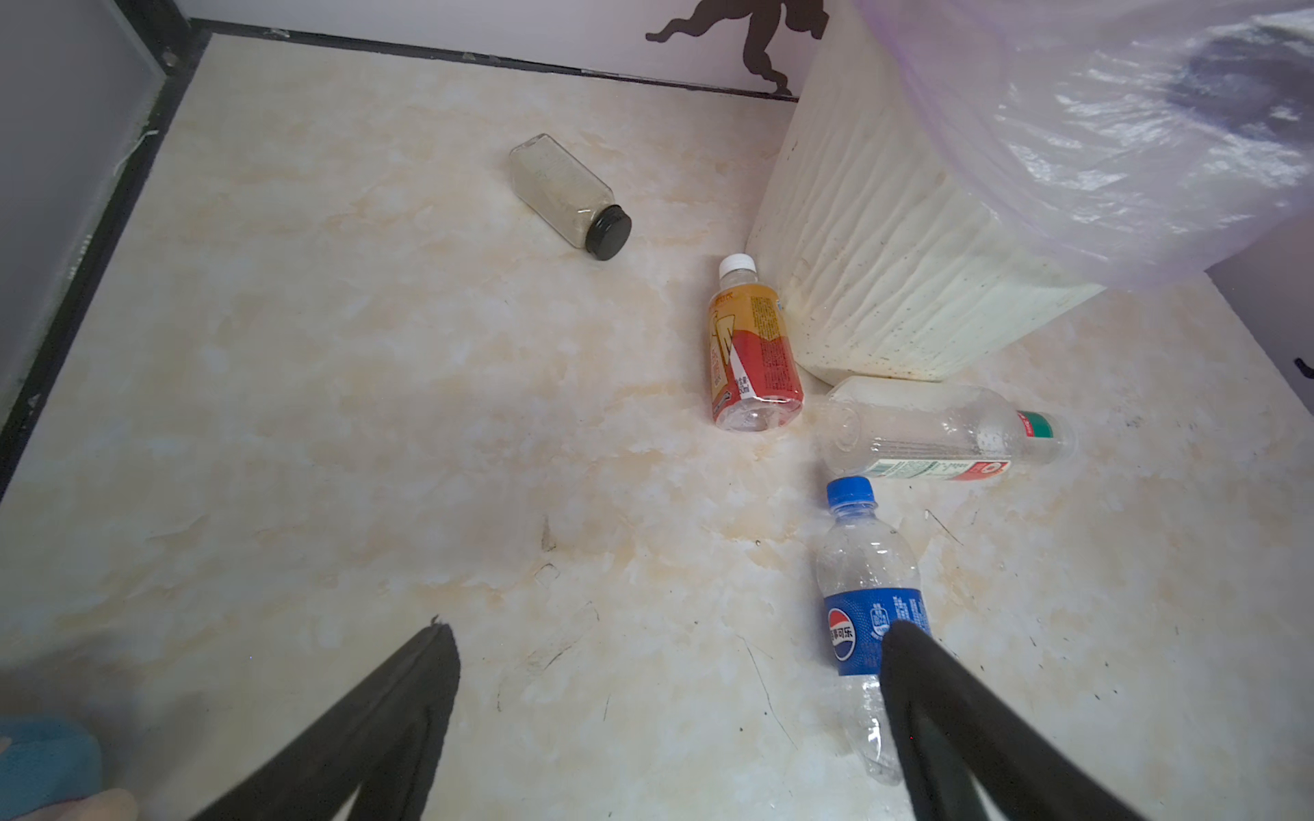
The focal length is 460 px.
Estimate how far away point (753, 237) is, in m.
0.400
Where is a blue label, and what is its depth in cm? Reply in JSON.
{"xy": [859, 611], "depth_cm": 26.2}
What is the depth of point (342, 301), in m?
0.330
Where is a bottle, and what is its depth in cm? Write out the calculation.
Position in the image: (554, 183)
Opposite edges: (514, 148), (622, 245)
Size in pixels = √((622 − 514)² + (245 − 148)²) = 145 px
True size ≈ 11.4 cm
Depth = focal length × true size / size in pixels = 460 × 11.4 / 145 = 36.2 cm
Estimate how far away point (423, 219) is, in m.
0.372
